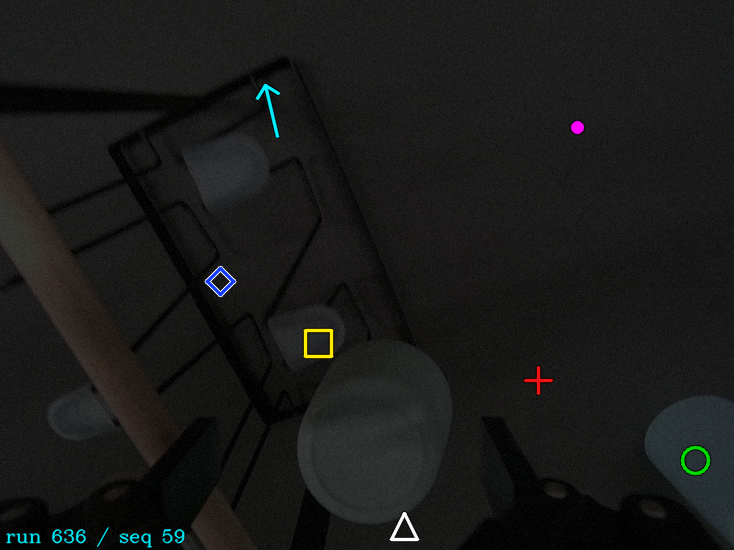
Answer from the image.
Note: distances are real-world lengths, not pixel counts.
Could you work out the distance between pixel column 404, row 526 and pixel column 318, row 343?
31.0 cm
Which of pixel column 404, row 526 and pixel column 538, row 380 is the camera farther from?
pixel column 404, row 526
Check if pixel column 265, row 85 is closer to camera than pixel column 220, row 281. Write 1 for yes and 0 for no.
1
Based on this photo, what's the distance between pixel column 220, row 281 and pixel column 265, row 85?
13.7 cm
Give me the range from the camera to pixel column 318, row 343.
16.2 cm
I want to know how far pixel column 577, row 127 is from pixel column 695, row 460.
24.3 cm
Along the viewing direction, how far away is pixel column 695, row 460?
30.6 cm
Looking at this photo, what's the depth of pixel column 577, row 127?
27.6 cm
